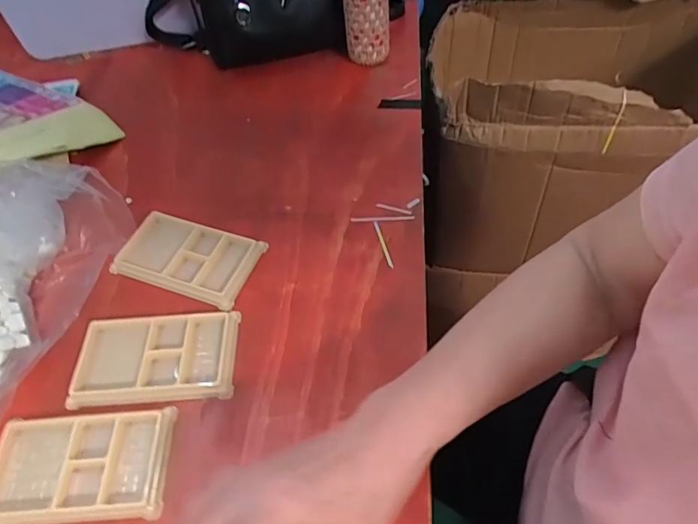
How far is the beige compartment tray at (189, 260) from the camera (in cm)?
48.2
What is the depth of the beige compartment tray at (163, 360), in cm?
42.3
